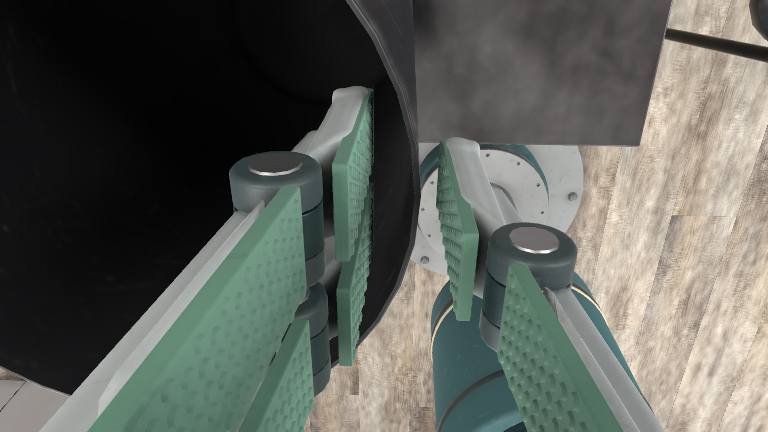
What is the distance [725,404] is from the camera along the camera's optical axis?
1.843 m

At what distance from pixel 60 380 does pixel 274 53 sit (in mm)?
465

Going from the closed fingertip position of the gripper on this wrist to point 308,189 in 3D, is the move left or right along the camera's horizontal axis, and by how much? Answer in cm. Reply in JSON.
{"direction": "left", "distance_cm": 2.3}

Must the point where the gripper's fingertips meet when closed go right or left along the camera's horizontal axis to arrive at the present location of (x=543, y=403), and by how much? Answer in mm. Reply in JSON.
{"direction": "right", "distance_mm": 22}

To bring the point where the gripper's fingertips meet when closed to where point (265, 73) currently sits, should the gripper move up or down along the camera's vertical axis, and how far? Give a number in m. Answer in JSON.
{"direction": "up", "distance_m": 0.158}

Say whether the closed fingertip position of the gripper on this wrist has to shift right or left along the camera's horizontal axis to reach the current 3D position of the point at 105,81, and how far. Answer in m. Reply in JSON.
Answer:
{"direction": "left", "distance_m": 0.185}

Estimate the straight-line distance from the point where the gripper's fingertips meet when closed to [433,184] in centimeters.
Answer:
117.9

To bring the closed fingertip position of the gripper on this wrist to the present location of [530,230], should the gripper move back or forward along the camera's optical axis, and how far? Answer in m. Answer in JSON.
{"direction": "back", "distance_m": 0.047}

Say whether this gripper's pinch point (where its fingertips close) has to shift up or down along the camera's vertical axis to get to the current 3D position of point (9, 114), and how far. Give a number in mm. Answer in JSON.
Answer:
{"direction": "up", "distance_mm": 44}

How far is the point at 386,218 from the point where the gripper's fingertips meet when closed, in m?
0.087

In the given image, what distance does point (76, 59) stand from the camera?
317 millimetres

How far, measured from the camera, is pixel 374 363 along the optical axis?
1.824 m

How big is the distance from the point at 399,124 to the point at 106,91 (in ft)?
0.620

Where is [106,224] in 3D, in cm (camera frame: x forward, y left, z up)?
(30.3, 15.4, -0.5)

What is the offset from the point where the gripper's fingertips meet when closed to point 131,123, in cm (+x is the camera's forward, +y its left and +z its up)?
(19.3, 17.7, 5.7)

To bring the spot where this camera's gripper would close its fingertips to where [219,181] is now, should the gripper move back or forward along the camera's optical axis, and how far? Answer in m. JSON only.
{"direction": "forward", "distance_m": 0.231}

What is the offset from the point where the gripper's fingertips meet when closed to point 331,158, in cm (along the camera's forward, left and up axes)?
(-4.0, 2.0, 0.9)

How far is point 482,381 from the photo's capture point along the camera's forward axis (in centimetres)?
69.2

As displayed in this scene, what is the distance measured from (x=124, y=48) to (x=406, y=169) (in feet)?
0.789

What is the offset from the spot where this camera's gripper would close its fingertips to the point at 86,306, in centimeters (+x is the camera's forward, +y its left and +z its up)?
(8.3, 14.7, -4.8)
